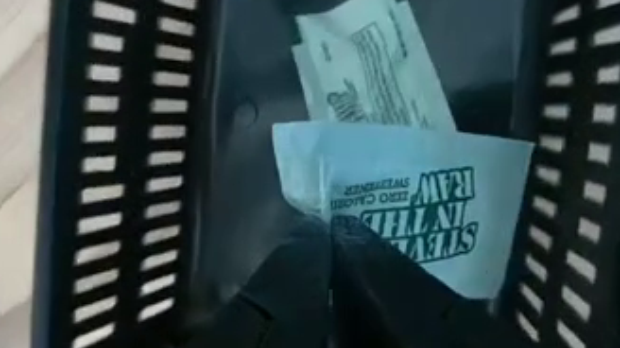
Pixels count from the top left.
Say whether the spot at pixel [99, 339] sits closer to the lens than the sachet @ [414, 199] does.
No

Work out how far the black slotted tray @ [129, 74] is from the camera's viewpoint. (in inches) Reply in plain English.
The estimated depth of the black slotted tray @ [129, 74] from the camera is 5.6 in.

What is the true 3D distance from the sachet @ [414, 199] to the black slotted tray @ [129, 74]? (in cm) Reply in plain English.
The distance of the sachet @ [414, 199] from the black slotted tray @ [129, 74] is about 7.2 cm.

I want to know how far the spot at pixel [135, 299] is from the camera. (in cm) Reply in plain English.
The distance from the camera to the spot at pixel [135, 299] is 15.8 cm.

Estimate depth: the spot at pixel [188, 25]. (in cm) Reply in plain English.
The spot at pixel [188, 25] sits 16.1 cm from the camera.

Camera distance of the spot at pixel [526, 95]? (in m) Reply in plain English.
The spot at pixel [526, 95] appears at a camera distance of 0.153 m.

